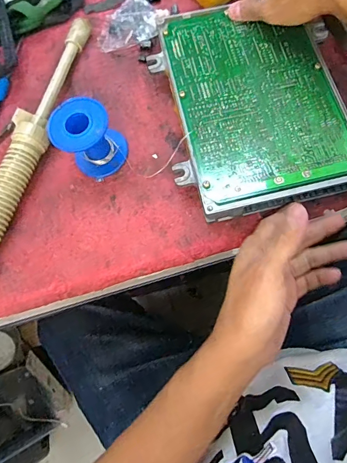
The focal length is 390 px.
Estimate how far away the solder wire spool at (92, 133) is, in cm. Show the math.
Endpoints: (57, 106), (120, 169)
True span ≈ 8.4 cm
Span in the image = √((120 - 57)² + (169 - 106)²) = 89 px
Depth = focal length × true span / span in the image = 390 × 8.4 / 89 = 36.8 cm
